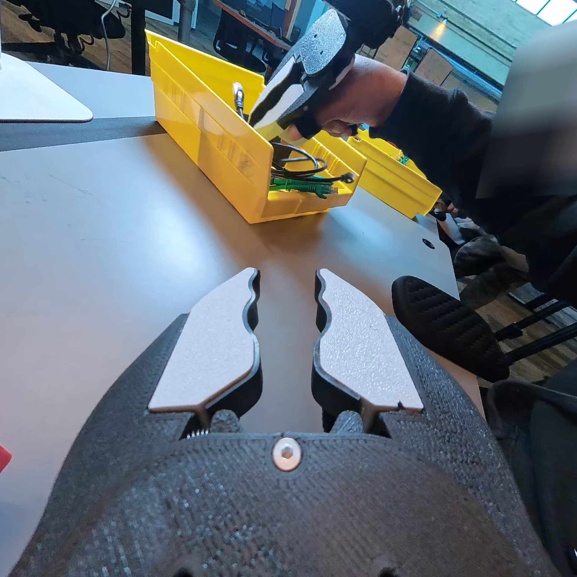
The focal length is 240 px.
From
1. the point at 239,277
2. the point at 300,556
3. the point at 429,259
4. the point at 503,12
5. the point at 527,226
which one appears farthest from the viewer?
the point at 503,12

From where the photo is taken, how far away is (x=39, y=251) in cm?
18.5

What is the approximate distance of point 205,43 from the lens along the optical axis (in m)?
4.26

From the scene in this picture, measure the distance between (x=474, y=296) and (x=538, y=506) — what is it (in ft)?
2.92

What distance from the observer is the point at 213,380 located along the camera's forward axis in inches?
2.70

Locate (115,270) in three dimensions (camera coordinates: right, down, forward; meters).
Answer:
(-0.143, -0.015, 0.200)

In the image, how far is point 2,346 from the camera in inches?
5.55

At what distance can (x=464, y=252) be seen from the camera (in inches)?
34.89

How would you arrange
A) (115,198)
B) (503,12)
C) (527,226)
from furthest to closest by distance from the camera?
1. (503,12)
2. (527,226)
3. (115,198)

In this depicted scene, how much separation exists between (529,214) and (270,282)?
0.34m

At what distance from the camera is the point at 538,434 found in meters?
0.23

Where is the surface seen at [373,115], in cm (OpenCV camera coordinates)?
(10.6, -21.7, 30.4)

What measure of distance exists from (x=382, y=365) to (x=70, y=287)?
217 mm

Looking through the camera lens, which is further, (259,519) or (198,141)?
(198,141)

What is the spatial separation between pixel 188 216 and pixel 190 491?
0.922 ft

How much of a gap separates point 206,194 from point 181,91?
0.442 feet

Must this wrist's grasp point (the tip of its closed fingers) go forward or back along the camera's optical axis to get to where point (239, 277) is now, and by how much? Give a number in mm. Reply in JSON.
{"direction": "back", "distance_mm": 28}

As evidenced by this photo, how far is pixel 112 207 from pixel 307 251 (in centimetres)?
22.6

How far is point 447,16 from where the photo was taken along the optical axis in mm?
4420

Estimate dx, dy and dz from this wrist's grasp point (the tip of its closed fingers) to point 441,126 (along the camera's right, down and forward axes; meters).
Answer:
(0.187, -0.188, 0.151)

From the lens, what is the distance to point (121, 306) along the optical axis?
0.18 metres

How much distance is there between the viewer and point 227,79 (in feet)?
1.39

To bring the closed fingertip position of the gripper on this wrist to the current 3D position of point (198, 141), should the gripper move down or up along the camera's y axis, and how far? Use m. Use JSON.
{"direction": "up", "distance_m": 0.192}

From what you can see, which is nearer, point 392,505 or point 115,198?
point 392,505

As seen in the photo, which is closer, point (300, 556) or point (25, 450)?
point (300, 556)

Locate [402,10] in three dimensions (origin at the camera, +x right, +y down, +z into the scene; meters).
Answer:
(0.104, -0.253, 0.221)

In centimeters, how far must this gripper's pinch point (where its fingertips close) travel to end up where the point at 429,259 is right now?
46.9
